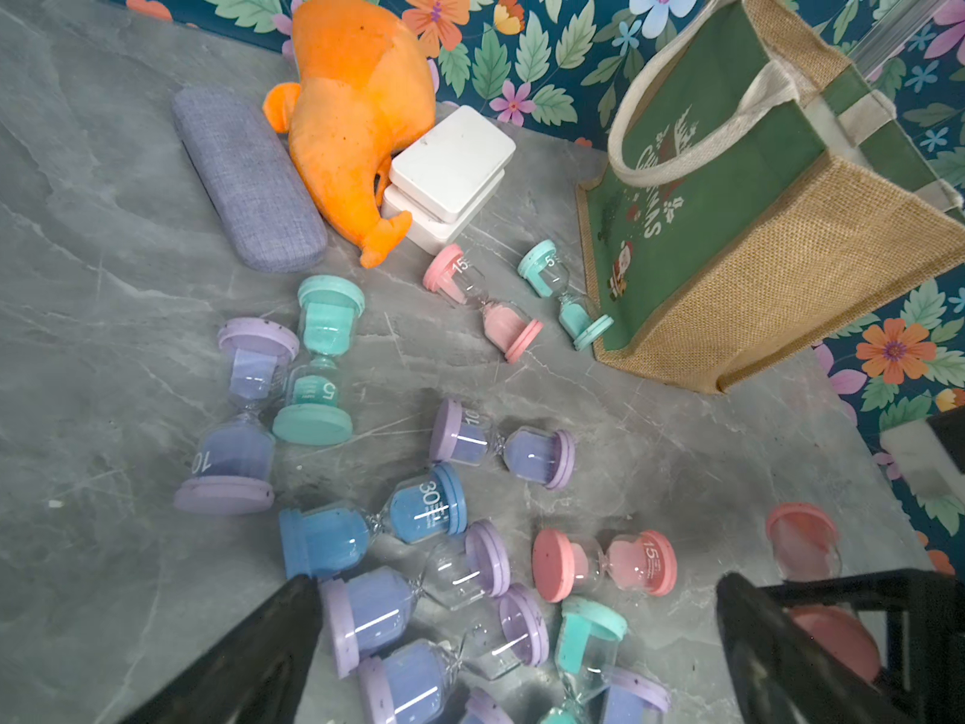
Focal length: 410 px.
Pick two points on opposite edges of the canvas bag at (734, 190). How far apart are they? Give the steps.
Actual span ~ 28.8 cm
Endpoints: (659, 50), (816, 342)
Apparent span = sqrt((816 - 659)**2 + (342 - 50)**2) = 332 px
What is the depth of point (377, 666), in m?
0.203
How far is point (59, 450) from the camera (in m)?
0.210
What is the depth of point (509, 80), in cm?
50.5
